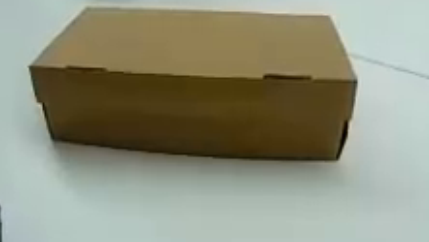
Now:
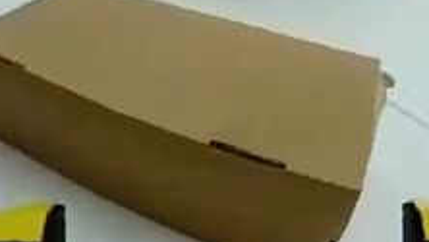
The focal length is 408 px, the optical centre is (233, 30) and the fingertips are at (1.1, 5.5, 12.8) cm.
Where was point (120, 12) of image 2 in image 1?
[142, 22]
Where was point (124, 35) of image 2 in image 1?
[159, 35]
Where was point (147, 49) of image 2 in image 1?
[182, 40]
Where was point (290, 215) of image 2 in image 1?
[318, 112]
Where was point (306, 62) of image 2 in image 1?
[286, 26]
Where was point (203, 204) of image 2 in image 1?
[257, 125]
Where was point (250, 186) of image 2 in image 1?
[290, 99]
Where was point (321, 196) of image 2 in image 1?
[336, 91]
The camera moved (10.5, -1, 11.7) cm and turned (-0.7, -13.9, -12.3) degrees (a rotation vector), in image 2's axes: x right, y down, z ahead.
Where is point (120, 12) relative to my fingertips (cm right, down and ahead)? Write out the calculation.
In image 1: (142, 22)
Lens distortion: small
Without the rotation = (142, 22) rotated by (0.7, 13.9, 12.3) degrees = (246, 9)
Parallax in x = 246 - 120 = 126 px
Pixels from centre = 246 - 233 = 13 px
Depth = (focal length * move right - pixels from centre * move ahead) / parallax = (408 * 10.5 - 13 * 11.7) / 126 = (4284 - 152.1) / 126 = 4131.9 / 126 = 32.8 cm
Right of the camera ~ -9.3 cm
Down from the camera ~ -1.4 cm
From the fingertips = (right, down, depth) - fingertips = (-9.3, -1.4, 32.8) - (1.1, 5.5, 12.8) = (-10.4, -6.9, 20.0) cm
Between the fingers? no
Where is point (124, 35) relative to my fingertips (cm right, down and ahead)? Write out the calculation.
In image 1: (159, 35)
Lens distortion: small
Without the rotation = (159, 35) rotated by (0.7, 13.9, 12.3) degrees = (259, 25)
Parallax in x = 259 - 124 = 135 px
Pixels from centre = 259 - 233 = 26 px
Depth = (focal length * move right - pixels from centre * move ahead) / parallax = (408 * 10.5 - 26 * 11.7) / 135 = (4284 - 304.2) / 135 = 3979.8 / 135 = 29.5 cm
Right of the camera = (x - centre x) * depth / focal length = (124 - 233) * 29.5 / 408 = -7.9 cm
Down from the camera = (y - centre y) * depth / focal length = (35 - 30) * 29.5 / 408 = 0.4 cm
From the fingertips = (right, down, depth) - fingertips = (-7.9, 0.4, 29.5) - (1.1, 5.5, 12.8) = (-9.0, -5.1, 16.7) cm
Between the fingers? no
